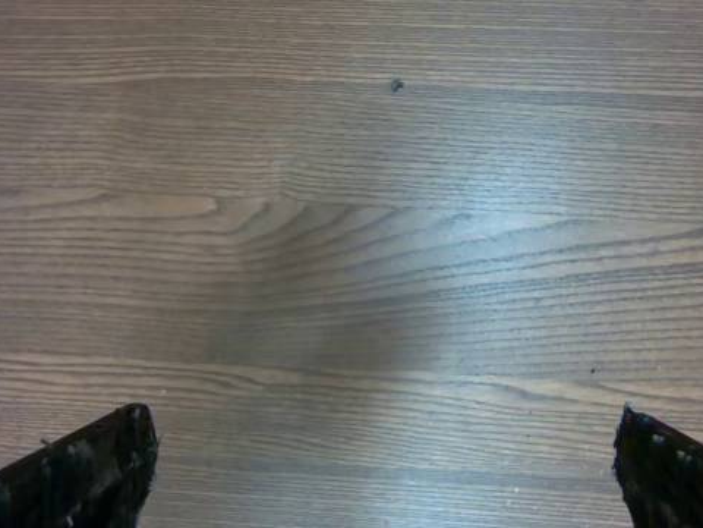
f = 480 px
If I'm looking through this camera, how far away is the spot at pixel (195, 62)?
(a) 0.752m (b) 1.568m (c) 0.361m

(c) 0.361m

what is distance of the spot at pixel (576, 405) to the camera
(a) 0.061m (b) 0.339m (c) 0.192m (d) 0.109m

(b) 0.339m

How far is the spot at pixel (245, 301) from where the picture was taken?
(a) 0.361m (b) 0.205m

(a) 0.361m

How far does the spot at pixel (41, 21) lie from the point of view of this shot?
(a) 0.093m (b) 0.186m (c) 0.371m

(c) 0.371m

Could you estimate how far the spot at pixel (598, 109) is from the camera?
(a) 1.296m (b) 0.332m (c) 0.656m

(b) 0.332m

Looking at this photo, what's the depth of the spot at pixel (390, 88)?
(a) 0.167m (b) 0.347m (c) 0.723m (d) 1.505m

(b) 0.347m

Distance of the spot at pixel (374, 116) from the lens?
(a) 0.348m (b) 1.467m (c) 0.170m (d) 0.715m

(a) 0.348m

